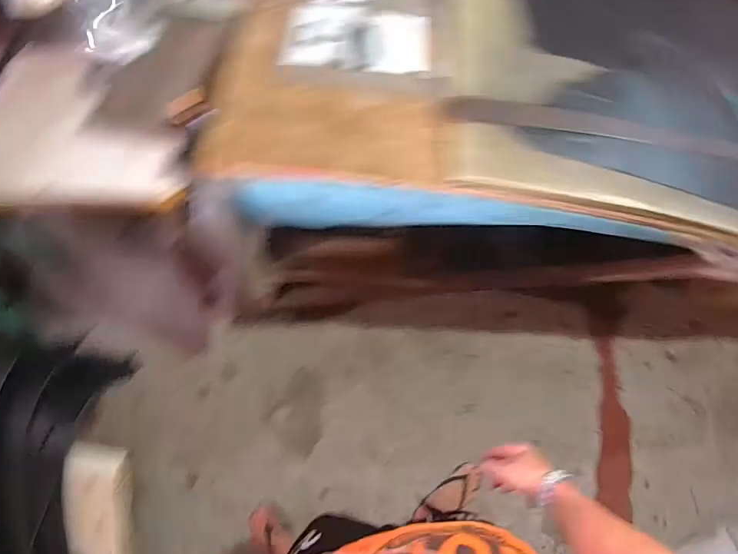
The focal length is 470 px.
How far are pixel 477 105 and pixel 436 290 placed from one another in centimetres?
66.8

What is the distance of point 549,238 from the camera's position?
111.8 centimetres

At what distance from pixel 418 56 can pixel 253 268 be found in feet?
1.892

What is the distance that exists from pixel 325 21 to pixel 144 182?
40.7 cm

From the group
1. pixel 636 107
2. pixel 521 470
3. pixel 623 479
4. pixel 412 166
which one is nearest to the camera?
pixel 521 470

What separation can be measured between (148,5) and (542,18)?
40.79 inches

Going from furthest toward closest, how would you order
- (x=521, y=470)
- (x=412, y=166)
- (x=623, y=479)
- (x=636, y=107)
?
(x=623, y=479) > (x=636, y=107) > (x=412, y=166) > (x=521, y=470)

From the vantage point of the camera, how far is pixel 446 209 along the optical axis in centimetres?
73.8

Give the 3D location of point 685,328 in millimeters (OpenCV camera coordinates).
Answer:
(1252, 192, 1568)

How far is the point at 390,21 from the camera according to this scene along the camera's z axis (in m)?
0.764

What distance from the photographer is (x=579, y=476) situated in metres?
1.350

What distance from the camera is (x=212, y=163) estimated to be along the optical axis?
2.148 feet

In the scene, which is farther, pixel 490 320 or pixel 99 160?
pixel 490 320

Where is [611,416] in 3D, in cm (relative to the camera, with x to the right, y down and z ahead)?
(85.1, 49.5, 146.7)

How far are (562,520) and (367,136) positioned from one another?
0.586 m

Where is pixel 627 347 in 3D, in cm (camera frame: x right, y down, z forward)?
(93.3, 25.1, 151.8)

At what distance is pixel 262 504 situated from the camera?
1.218 meters

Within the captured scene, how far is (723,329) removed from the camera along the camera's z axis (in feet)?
5.194

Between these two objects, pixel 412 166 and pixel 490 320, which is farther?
pixel 490 320

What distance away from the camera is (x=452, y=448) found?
1327mm

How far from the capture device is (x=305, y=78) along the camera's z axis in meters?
0.704

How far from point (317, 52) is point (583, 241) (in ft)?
2.761

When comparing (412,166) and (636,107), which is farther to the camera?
(636,107)
